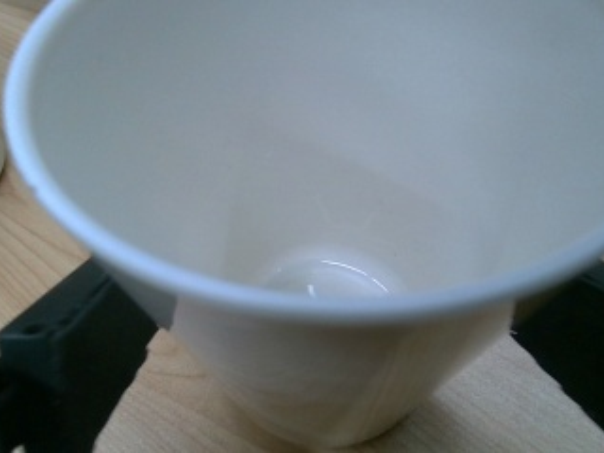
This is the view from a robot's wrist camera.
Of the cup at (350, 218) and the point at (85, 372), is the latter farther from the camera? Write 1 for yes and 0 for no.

0

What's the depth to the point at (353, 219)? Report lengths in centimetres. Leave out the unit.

11.8

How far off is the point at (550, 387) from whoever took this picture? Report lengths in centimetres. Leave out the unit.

12.2

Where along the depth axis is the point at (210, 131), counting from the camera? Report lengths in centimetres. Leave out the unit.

9.0

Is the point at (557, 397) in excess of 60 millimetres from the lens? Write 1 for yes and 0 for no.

1

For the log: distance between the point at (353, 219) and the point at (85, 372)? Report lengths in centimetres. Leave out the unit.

7.8

